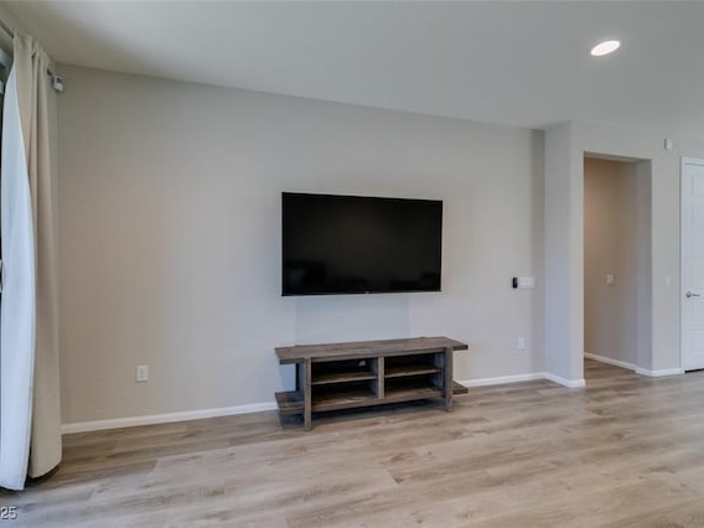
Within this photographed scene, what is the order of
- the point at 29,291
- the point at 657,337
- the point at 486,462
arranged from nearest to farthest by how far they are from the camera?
the point at 29,291 < the point at 486,462 < the point at 657,337

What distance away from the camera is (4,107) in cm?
204

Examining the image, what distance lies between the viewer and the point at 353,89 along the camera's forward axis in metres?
3.08

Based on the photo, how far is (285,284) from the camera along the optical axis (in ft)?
9.85

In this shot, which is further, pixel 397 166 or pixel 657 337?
pixel 657 337

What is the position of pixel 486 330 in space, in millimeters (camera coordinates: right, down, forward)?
(1359, 672, 3887)

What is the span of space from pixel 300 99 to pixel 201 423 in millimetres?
2758

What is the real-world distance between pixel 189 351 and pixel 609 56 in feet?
12.1

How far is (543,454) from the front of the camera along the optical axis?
2.54 meters

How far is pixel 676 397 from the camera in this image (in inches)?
143

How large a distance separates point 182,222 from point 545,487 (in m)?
3.00

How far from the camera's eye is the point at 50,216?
7.16 feet

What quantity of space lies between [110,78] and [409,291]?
2.87 metres

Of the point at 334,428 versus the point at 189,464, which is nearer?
the point at 189,464

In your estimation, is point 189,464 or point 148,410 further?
point 148,410

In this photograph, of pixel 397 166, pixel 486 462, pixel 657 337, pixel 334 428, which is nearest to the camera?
pixel 486 462

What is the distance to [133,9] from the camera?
207 cm

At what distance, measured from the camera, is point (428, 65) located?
270 centimetres

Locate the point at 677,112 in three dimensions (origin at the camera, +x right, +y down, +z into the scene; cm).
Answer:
(303, -142, 362)

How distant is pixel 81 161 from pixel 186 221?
0.82 meters

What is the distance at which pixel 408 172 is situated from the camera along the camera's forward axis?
3.59 meters

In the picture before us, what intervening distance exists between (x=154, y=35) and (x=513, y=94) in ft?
8.88

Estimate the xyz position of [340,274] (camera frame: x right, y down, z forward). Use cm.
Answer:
(-10, 9, 313)
